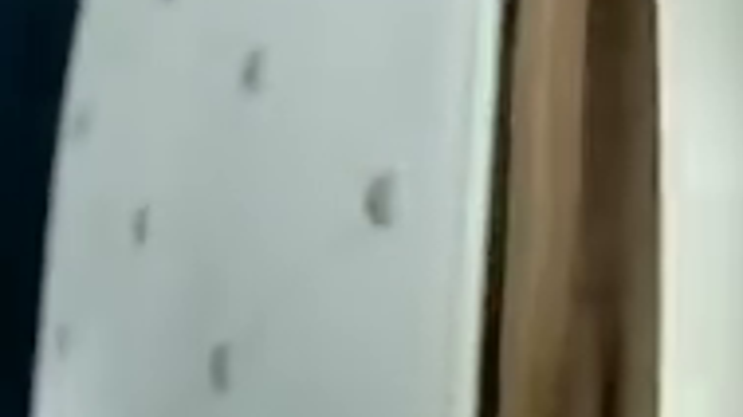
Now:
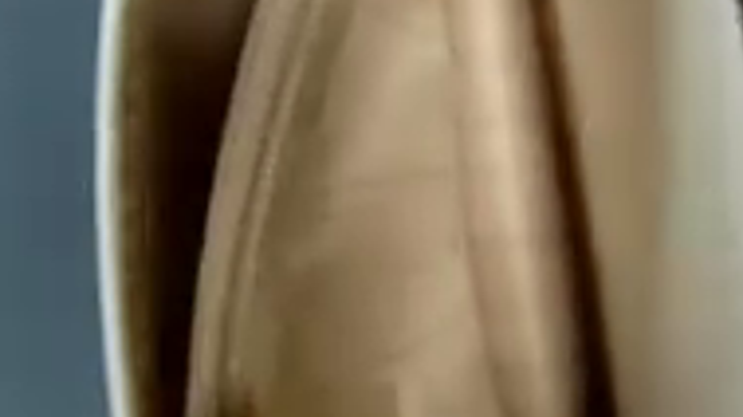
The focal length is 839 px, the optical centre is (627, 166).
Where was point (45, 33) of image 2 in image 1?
[56, 115]
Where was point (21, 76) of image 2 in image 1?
[38, 150]
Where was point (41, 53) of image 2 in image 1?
[53, 131]
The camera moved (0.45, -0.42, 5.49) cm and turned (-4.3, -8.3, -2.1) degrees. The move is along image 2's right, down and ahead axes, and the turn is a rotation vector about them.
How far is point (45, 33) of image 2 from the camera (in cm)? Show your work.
Same point in image 1: (56, 115)
Lens distortion: too large to triangulate
Estimated depth ≈ 15.1 cm
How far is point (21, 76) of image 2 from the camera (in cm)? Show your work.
Same point in image 1: (38, 150)
Lens distortion: too large to triangulate
Estimated depth ≈ 14.8 cm
